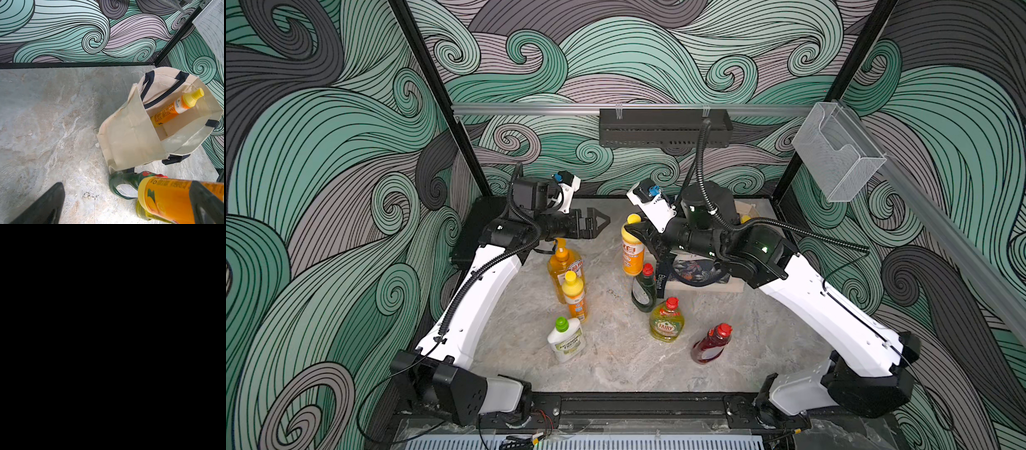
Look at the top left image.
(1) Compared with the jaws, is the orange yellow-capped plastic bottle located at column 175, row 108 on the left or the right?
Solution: right
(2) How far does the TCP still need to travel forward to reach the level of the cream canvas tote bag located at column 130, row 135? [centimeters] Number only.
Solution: 17.0
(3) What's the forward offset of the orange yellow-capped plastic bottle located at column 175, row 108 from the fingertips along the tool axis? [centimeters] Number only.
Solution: 37.8
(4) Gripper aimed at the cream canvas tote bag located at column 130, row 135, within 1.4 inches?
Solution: nope
